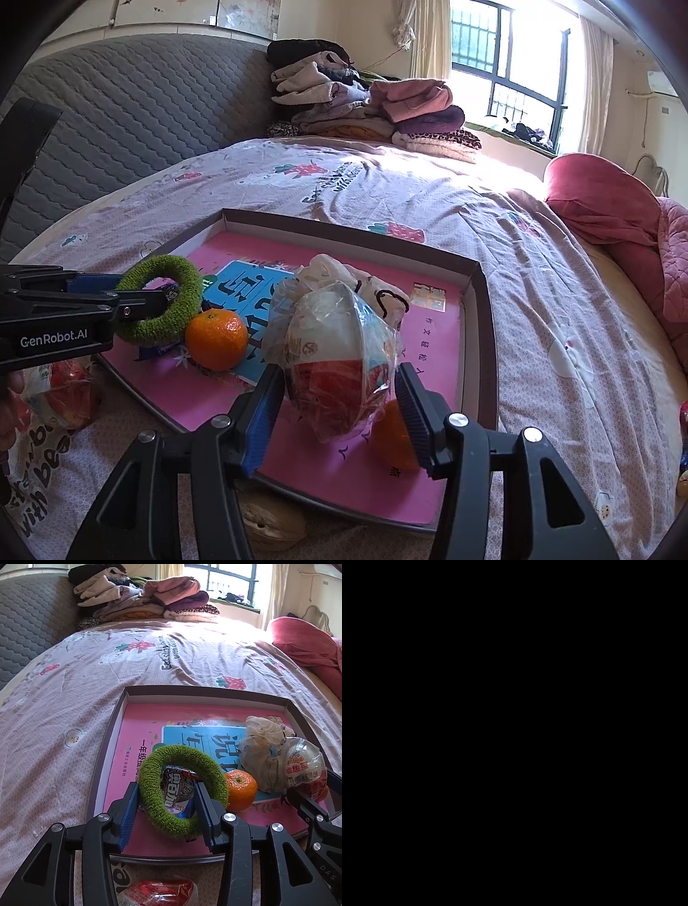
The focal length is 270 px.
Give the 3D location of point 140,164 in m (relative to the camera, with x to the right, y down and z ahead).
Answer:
(-0.611, -0.416, 0.545)

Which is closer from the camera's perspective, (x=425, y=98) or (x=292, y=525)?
(x=292, y=525)

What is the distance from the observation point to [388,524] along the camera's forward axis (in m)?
0.073

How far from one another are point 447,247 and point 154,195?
0.541m

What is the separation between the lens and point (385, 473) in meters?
0.112

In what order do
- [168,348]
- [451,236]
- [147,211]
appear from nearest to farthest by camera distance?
[168,348] < [451,236] < [147,211]

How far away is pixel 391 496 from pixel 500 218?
0.453m

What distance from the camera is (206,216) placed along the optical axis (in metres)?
0.324

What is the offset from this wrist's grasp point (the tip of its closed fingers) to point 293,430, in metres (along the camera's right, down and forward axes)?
(-0.027, 0.034, 0.000)

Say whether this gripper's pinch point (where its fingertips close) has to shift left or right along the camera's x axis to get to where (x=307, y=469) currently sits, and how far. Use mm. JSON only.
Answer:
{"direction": "left", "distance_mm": 18}

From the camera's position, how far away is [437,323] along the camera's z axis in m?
0.198

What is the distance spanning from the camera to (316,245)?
270 mm

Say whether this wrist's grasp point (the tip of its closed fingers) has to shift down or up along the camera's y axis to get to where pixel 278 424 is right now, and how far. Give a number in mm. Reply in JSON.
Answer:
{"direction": "down", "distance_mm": 31}

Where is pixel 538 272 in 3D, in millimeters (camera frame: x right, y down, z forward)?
(259, -38, 276)

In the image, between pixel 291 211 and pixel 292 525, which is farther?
pixel 291 211

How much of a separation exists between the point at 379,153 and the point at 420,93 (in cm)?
48.8

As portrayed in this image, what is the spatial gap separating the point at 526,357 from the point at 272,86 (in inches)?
57.53

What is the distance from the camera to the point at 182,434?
2.64 inches

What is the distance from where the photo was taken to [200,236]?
0.268 metres

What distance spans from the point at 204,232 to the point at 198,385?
0.197m

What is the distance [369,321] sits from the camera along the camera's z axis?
10.8 cm

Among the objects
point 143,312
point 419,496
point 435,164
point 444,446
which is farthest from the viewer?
point 435,164

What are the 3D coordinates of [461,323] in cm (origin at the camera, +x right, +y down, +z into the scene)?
(9.7, 1.8, 19.8)

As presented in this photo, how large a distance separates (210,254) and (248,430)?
24.0cm

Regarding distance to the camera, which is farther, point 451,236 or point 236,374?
point 451,236

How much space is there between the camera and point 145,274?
156mm

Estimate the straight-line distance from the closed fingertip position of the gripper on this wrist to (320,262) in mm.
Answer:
75
